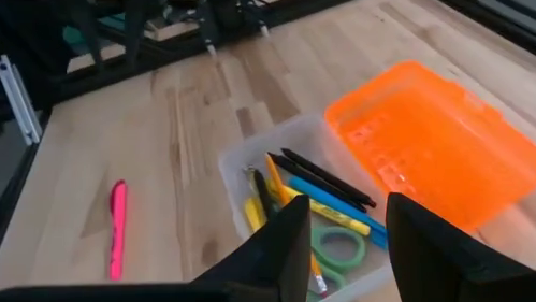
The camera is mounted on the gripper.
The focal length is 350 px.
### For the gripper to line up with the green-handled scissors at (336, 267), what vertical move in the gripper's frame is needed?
Down by 14.8cm.

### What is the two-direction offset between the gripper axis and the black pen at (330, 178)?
Right by 0.5cm and down by 10.7cm.

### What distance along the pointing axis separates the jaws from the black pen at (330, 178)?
23.9cm.

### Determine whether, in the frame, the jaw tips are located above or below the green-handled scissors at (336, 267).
Above.

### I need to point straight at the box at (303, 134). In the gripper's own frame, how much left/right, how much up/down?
Left by 2.6cm and down by 8.2cm.

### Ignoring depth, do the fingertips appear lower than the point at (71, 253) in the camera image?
No.

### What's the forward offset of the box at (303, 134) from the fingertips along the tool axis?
31.3cm.

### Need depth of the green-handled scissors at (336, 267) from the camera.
30.1cm.

